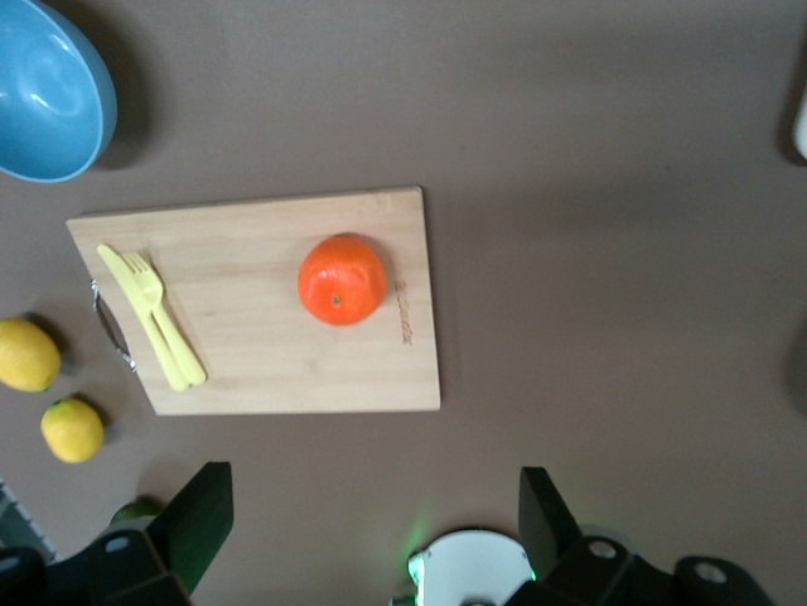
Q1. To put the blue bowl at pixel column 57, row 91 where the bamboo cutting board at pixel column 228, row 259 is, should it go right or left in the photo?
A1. right

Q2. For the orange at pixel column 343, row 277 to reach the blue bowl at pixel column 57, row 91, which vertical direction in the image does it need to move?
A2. up

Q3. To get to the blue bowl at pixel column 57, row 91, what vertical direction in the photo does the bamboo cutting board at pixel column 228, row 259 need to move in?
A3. up

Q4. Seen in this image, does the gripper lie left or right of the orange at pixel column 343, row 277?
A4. right

